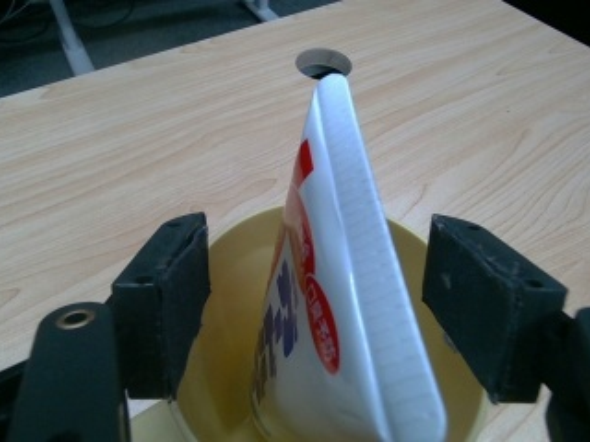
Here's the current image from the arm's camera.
Of point (74, 96) and the white printed pouch at (340, 304), the more distant from the viewpoint is point (74, 96).
The depth of point (70, 293) is 0.211 m.
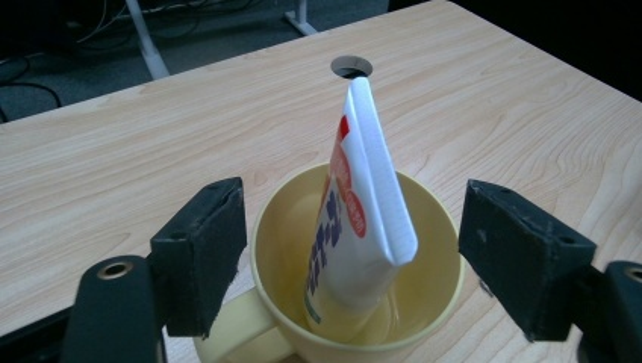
Of point (186, 224) and the mug at (426, 280), the more distant from the viewpoint is the mug at (426, 280).
The depth of the white toothpaste tube at (356, 220) is 0.083 m.
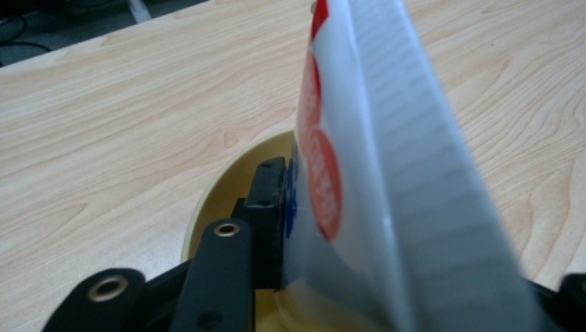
Of point (206, 270) and point (194, 148), the more distant from the viewpoint is point (194, 148).
The depth of point (564, 151) is 0.224 m.
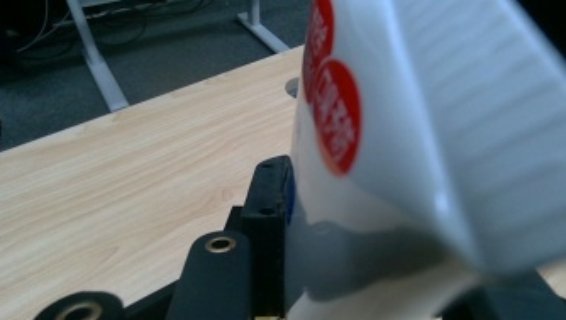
Of point (244, 131) and point (99, 109), the more distant from the viewpoint is point (99, 109).
The depth of point (72, 248) is 0.316 m.
